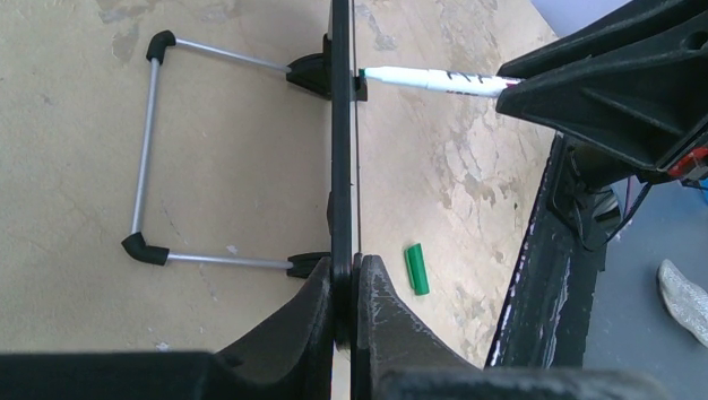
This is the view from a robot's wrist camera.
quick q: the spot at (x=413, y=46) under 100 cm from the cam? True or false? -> true
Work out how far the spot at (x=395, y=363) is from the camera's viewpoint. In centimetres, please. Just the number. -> 7.7
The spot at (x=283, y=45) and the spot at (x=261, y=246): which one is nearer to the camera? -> spot at (x=261, y=246)
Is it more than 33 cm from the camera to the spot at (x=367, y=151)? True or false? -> true
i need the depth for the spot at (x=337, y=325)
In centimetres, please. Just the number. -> 9.8
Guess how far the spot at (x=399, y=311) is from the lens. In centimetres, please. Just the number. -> 10.3
